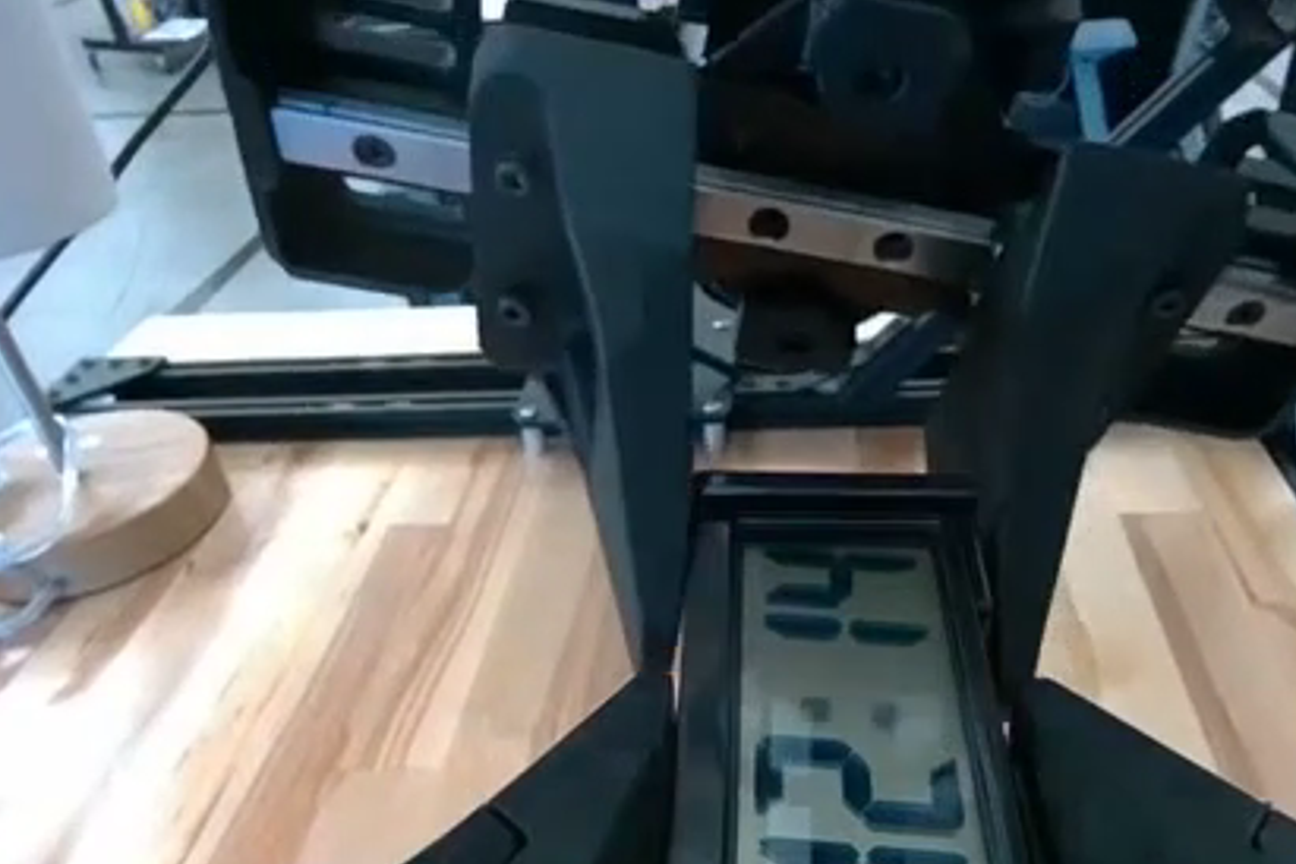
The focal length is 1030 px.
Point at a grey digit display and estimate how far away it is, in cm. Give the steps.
Pixel: (859, 799)
Endpoints: (739, 717), (966, 717)
Size in the image = 966 − 739 = 227 px
Physical size ≈ 2.2 cm
Distance = focal length × physical size / size in the image = 1030 × 2.2 / 227 = 10.0 cm
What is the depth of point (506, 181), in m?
0.144
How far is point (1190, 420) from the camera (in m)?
0.193
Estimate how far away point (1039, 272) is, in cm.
13.9
